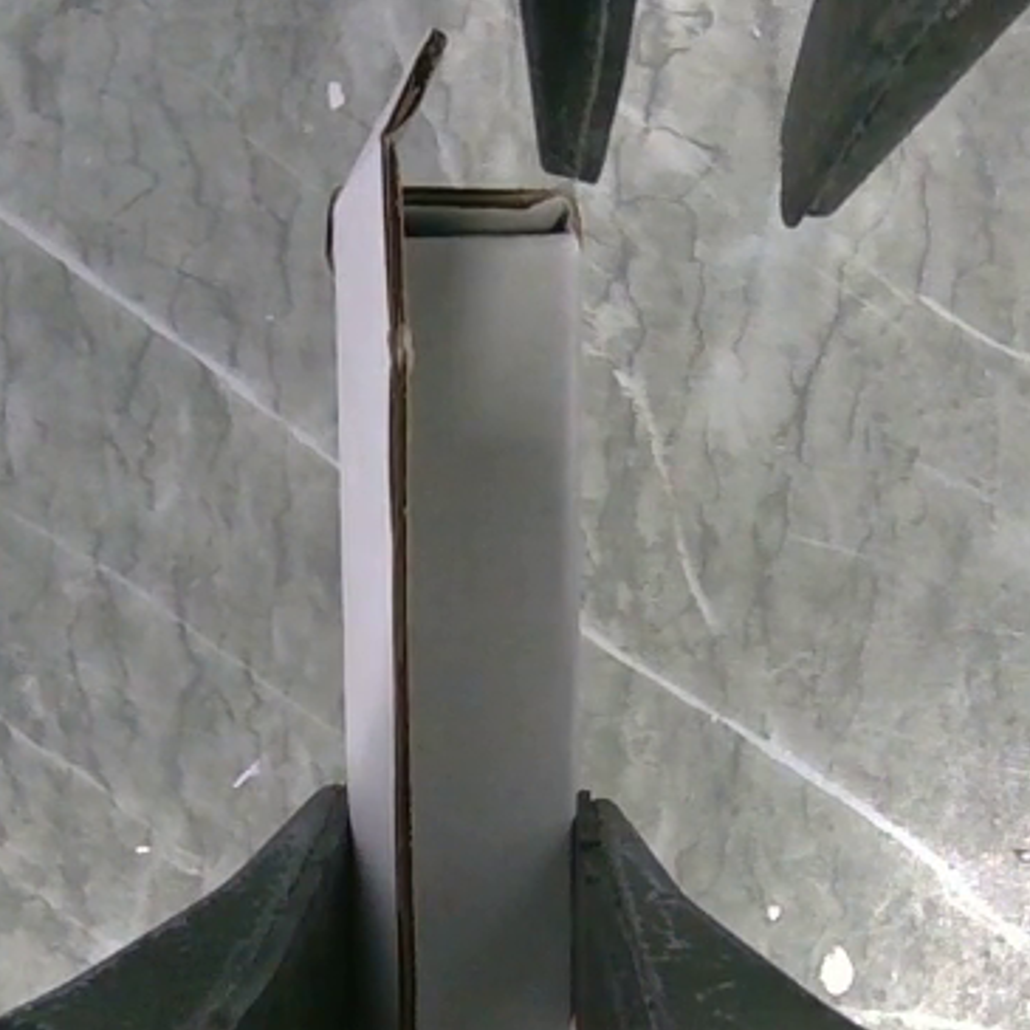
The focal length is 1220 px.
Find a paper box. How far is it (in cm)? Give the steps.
Position in the image: (455, 258)
Edges: (345, 689), (574, 689)
Span in the image = 574 − 345 = 229 px
Physical span ≈ 2.4 cm
Distance = focal length × physical span / span in the image = 1220 × 2.4 / 229 = 12.8 cm
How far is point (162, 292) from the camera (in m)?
0.209
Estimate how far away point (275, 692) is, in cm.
21.6
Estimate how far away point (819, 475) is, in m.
0.203
